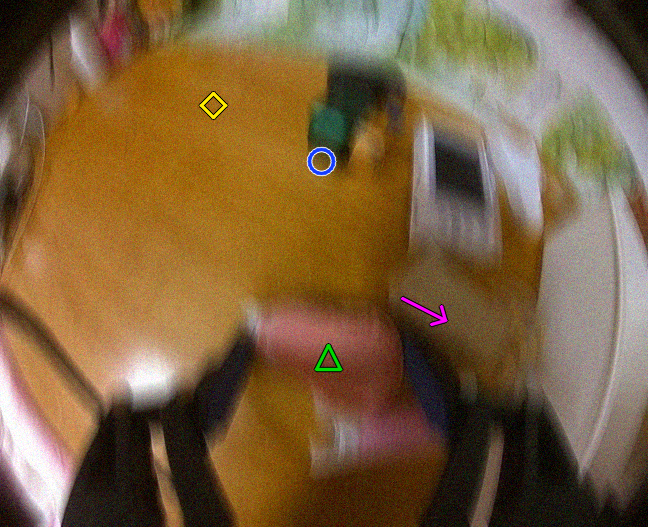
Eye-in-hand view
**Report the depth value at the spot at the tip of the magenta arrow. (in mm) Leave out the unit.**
95

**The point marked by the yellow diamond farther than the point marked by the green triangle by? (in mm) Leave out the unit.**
49

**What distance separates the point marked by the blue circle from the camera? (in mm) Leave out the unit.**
148

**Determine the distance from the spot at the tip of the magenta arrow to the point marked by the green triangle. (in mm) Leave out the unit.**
53

